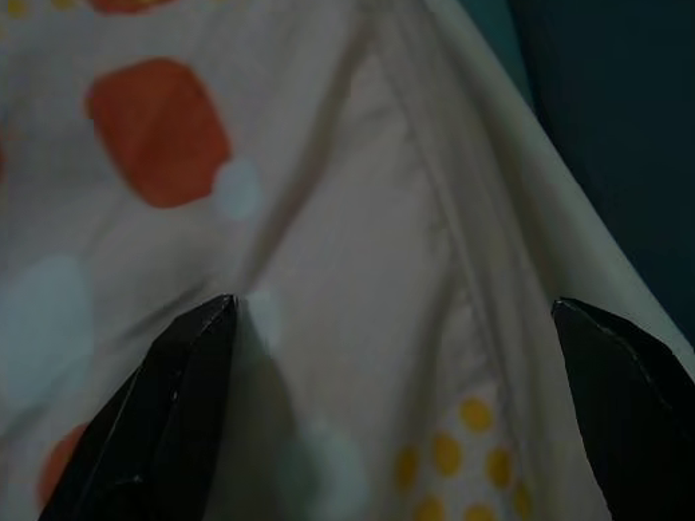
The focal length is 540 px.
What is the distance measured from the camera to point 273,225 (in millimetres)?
118

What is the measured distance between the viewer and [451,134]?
13.0cm

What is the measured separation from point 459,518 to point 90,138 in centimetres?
11.4

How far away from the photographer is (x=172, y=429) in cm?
7.8

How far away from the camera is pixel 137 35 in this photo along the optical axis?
130 mm

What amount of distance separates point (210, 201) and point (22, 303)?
44 millimetres

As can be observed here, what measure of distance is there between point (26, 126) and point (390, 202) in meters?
0.084

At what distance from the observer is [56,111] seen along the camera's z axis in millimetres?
123

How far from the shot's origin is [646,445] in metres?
0.082

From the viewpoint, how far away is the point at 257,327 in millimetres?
112

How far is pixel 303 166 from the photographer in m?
0.121

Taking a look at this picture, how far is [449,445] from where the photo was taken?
11.4 centimetres

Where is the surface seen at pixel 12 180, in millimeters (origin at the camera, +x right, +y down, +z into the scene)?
(-74, -18, 120)

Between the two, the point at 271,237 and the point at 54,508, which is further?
the point at 271,237

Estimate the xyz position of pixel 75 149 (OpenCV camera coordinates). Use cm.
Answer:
(-6.2, -2.5, 12.3)

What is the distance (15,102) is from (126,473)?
0.310 feet

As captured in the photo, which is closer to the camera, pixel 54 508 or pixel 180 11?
pixel 54 508

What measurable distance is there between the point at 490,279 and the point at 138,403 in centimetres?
7.6

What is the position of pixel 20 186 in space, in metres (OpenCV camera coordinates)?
(-0.073, -0.016, 0.120)

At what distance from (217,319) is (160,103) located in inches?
2.31

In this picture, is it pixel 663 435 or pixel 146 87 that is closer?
pixel 663 435
